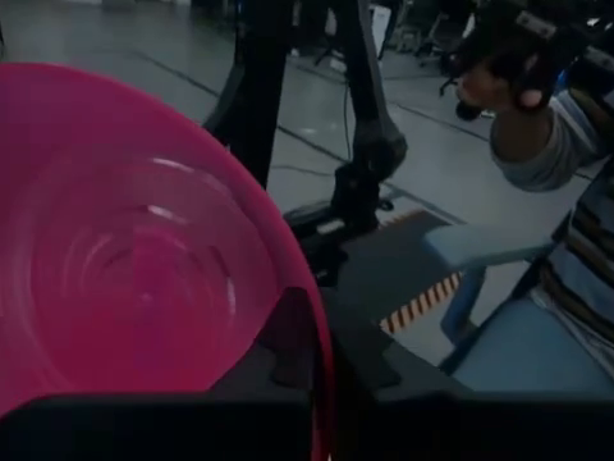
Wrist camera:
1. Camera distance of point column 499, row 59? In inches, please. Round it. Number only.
17
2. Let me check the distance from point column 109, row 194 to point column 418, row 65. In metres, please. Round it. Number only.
5.67
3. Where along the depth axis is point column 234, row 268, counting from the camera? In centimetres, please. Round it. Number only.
14
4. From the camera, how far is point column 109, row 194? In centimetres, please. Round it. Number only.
14
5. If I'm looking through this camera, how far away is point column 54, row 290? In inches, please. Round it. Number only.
6
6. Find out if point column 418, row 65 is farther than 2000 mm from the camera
Yes.
